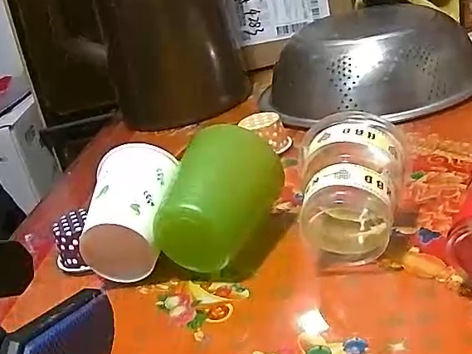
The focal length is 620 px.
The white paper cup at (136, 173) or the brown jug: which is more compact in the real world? the white paper cup
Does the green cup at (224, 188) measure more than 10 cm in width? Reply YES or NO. NO
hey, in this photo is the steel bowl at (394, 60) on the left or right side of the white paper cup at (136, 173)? right
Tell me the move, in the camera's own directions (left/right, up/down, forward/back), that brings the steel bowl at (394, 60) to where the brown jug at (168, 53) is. left by 22.7 cm / up by 1.9 cm / forward by 6.8 cm
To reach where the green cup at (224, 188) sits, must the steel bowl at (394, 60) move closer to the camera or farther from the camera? closer
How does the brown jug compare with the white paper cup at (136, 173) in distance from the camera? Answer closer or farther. farther
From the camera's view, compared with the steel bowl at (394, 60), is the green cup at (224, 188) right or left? left
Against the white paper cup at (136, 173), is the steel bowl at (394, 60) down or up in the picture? up
